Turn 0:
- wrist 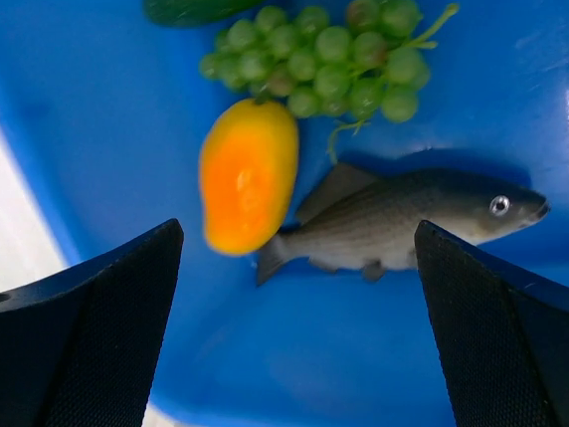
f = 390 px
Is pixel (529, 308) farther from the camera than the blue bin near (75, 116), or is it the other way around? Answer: blue bin near (75, 116)
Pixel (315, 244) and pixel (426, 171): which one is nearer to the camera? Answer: pixel (426, 171)
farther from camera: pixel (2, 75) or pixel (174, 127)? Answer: pixel (174, 127)
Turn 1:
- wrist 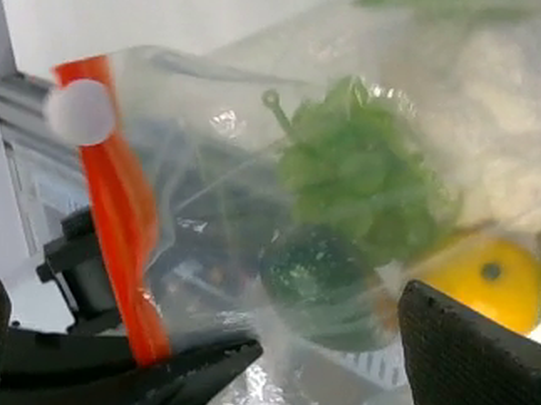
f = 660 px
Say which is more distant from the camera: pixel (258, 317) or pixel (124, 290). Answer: pixel (258, 317)
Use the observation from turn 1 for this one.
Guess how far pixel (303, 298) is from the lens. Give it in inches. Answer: 10.1
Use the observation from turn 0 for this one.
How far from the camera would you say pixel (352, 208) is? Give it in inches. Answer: 9.6
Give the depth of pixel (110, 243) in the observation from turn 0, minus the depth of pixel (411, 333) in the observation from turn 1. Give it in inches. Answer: 3.4
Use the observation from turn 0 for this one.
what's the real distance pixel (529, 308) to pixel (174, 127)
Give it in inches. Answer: 9.9
